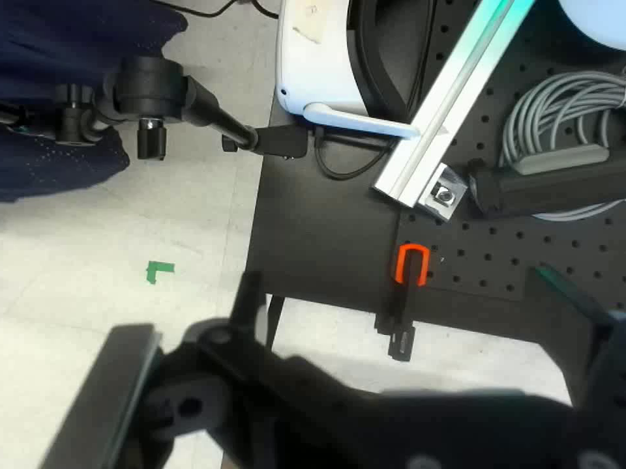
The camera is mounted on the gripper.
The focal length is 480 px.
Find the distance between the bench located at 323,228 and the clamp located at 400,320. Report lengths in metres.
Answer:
0.120 meters
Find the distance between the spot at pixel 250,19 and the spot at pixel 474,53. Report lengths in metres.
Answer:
1.091 meters
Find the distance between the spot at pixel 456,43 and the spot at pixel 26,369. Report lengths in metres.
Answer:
1.427 meters
